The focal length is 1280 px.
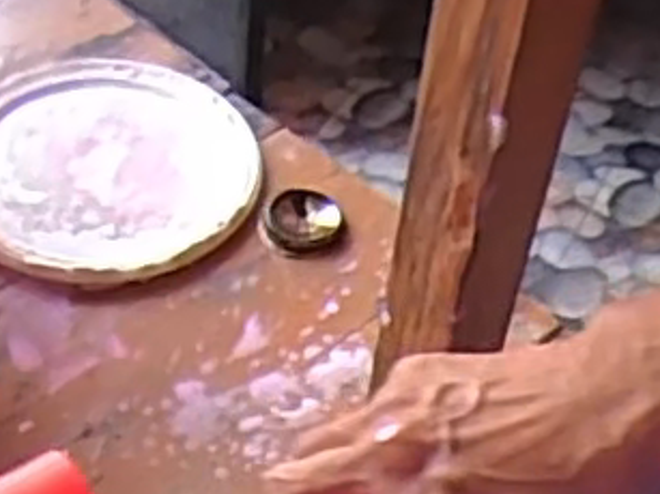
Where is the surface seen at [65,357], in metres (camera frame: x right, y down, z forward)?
(-0.136, 0.057, 0.652)

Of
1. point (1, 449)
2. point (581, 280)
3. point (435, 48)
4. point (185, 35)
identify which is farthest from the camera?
point (185, 35)

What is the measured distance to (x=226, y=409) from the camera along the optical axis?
646 mm

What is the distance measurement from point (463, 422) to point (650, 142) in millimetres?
1739

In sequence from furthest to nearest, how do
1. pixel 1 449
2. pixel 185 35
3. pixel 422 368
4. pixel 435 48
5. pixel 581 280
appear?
pixel 185 35, pixel 581 280, pixel 1 449, pixel 435 48, pixel 422 368

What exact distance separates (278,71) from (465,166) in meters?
1.823

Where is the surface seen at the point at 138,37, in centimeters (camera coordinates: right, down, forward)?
(-12.8, -14.0, 85.3)

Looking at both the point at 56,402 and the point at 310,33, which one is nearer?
the point at 56,402

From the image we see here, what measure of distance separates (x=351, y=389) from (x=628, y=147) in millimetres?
1460

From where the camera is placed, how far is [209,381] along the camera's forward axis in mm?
656

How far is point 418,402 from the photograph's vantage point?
0.390m

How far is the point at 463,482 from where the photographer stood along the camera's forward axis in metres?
0.371

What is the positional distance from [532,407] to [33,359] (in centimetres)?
34.0

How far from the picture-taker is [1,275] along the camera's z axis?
0.687 m

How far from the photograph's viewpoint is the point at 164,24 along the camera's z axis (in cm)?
207.7

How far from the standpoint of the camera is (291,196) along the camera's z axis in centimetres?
75.0

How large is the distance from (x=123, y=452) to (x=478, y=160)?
0.841ft

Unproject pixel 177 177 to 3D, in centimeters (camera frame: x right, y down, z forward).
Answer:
(-9.0, -4.1, 75.0)

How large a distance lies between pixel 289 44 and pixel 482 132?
5.930ft

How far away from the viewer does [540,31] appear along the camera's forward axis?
431 mm

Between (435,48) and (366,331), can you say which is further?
(366,331)

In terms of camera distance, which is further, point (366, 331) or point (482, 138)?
point (366, 331)

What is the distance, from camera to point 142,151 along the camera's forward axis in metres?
0.768
